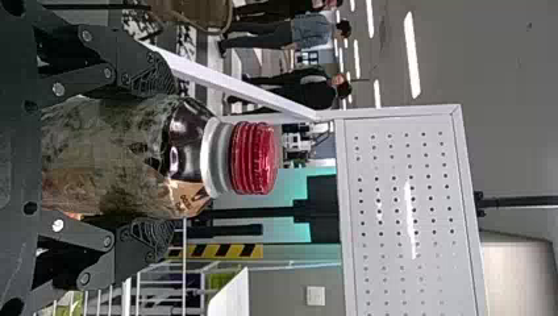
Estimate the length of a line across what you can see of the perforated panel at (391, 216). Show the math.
Physical span ≈ 19.1 cm
Edges: (339, 220), (474, 210)
Span in the image = √((474 − 339)² + (220 − 210)²) = 135 px
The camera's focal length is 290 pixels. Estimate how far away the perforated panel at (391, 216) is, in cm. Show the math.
Distance from the camera = focal length × physical span ÷ span in the image = 290 × 19.1 ÷ 135 = 41.0 cm
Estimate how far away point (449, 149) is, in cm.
41.7
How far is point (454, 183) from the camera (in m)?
0.408
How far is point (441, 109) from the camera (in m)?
0.429
